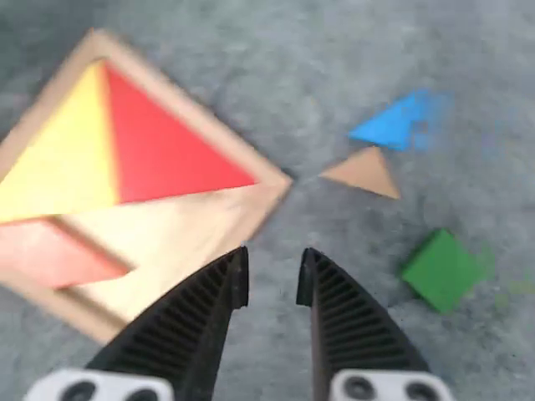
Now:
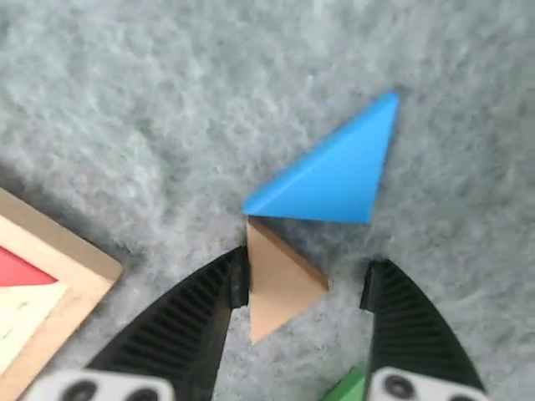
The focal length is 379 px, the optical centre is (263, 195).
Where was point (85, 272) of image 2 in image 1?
[279, 175]
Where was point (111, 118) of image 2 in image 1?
[294, 92]
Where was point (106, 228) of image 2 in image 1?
[283, 157]
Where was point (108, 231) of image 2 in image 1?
[284, 159]
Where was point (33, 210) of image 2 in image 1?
[250, 143]
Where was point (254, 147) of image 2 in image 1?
[362, 103]
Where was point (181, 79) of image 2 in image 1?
[329, 71]
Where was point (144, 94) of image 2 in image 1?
[311, 79]
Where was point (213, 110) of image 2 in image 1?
[343, 85]
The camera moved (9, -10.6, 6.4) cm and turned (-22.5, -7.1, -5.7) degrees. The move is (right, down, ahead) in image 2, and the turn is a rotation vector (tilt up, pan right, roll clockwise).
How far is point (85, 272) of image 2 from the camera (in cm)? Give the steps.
Same point in image 1: (279, 175)
Lens distortion: small
Corrected for the turn = (279, 175) rotated by (22.5, 7.1, 5.7) degrees = (342, 17)
Disparity in x = 342 − 85 = 257 px
Pixels from centre = 342 − 263 = 79 px
Depth = (focal length × move right − pixels from centre × move ahead) / disparity = (379 × 9 − 79 × 6.4) / 257 = (3411 − 505.6) / 257 = 2905.4 / 257 = 11.3 cm
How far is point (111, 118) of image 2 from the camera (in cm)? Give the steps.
Same point in image 1: (294, 92)
Lens distortion: small
Corrected for the turn = (294, 92) rotated by (22.5, 7.1, 5.7) degrees = (376, -95)
Disparity in x = 376 − 111 = 265 px
Pixels from centre = 376 − 263 = 113 px
Depth = (focal length × move right − pixels from centre × move ahead) / disparity = (379 × 9 − 113 × 6.4) / 265 = (3411 − 723.2) / 265 = 2687.8 / 265 = 10.1 cm
